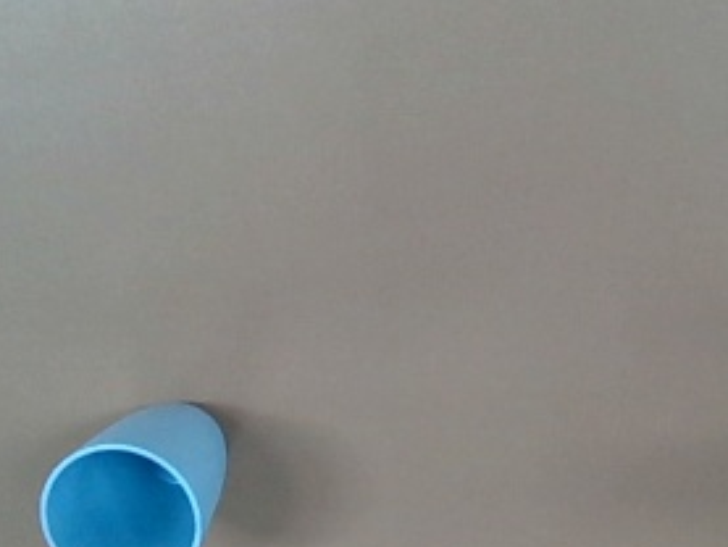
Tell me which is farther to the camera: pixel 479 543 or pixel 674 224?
pixel 479 543

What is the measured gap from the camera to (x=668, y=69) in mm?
519

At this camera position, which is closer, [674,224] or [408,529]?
[674,224]

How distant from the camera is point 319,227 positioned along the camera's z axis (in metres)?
0.555

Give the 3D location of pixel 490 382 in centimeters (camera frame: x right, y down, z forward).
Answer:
(7.1, 6.1, 56.0)

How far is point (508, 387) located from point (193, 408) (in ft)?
0.580

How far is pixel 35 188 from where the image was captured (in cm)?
57.0

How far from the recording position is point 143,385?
1.918ft

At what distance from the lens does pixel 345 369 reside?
56.9 cm

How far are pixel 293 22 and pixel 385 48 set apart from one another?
0.159 ft

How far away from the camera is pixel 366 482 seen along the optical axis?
58.0cm

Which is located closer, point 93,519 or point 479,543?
point 93,519

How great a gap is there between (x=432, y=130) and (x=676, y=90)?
127 mm

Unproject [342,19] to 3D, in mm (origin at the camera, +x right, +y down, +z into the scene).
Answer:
(-9, -128, 535)

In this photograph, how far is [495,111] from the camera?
53.4 centimetres

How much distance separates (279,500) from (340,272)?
0.141 m

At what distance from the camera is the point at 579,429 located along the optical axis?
0.560 m

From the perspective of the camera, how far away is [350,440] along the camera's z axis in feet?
1.890

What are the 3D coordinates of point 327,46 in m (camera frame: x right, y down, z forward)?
(-0.018, -0.115, 0.538)

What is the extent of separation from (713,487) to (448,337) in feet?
0.573

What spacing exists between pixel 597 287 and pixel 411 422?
0.128 metres
